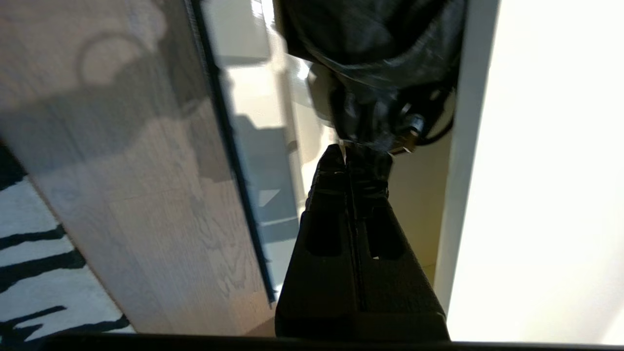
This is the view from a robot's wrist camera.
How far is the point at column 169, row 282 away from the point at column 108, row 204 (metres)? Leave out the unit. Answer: 0.214
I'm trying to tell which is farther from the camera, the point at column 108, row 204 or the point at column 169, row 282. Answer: point at column 169, row 282
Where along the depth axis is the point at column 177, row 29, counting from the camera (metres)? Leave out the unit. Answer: 0.451
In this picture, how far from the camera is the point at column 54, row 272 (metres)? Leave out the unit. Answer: 0.573
